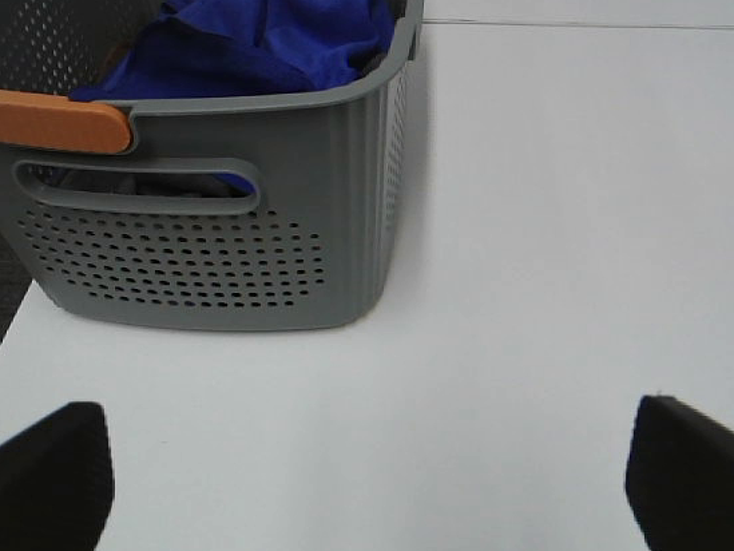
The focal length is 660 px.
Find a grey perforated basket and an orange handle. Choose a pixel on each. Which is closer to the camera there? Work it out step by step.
Grey perforated basket: pixel (214, 250), depth ~ 36.5 cm
Orange handle: pixel (26, 114), depth ~ 28.8 cm
Compare the depths: 28.8 < 36.5
Answer: orange handle
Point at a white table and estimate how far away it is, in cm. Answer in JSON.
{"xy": [588, 222], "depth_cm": 50.1}
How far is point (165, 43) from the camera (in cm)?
44.5
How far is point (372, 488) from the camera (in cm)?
36.9
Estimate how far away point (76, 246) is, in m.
0.373
